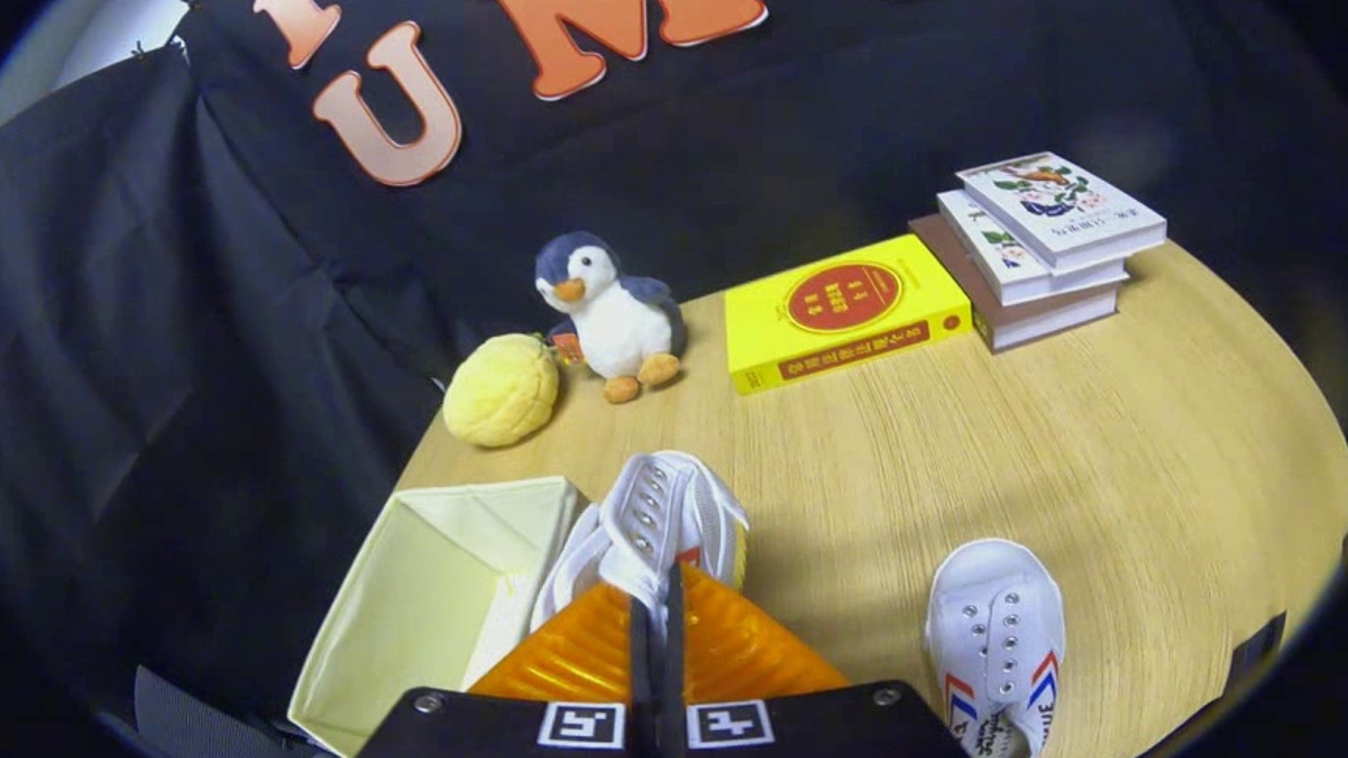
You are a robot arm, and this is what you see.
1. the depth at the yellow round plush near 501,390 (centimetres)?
Approx. 60.3 centimetres.
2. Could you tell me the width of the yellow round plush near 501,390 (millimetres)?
Approx. 148 millimetres.
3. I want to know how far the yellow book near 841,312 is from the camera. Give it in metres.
Approx. 0.509 metres.
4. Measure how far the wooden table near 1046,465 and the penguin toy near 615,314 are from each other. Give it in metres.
Approx. 0.472 metres.
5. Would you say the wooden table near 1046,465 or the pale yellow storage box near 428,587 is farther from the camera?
The pale yellow storage box.
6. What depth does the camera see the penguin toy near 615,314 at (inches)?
Approx. 23.1 inches.
